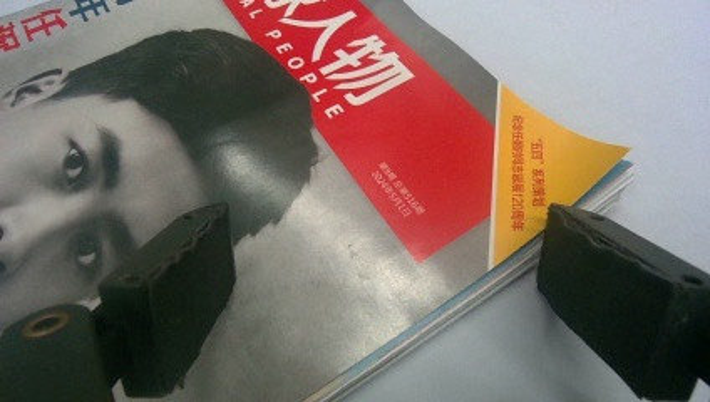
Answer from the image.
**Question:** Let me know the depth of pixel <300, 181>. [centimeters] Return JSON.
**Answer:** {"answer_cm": 11.8}

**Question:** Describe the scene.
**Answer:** A glossy printed publication lies at an angle on a pale surface, its cover showing a black-and-white portrait of a person with dark hair. Coloured panels with Chinese text run along the top of the cover. Two dark gripper fingers reach in from the lower left and right.

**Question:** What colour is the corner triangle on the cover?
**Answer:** The corner triangle is yellow-orange.

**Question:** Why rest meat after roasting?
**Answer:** Resting lets the juices settle, so less is lost when the meat is cut.

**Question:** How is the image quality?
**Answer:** Slightly soft and grainy, with glare on the cover.

